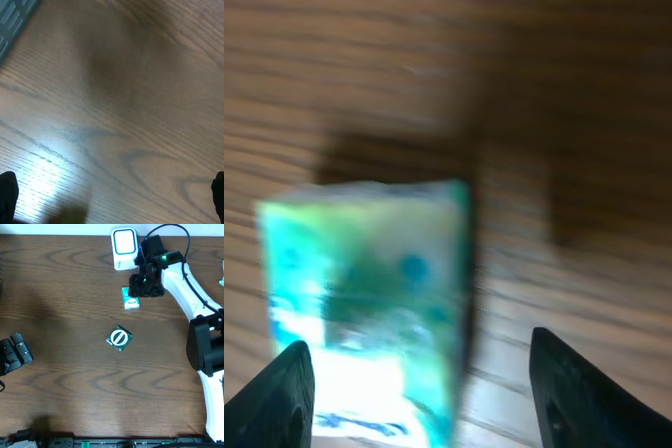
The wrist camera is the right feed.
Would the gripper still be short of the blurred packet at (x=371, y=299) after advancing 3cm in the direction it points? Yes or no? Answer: no
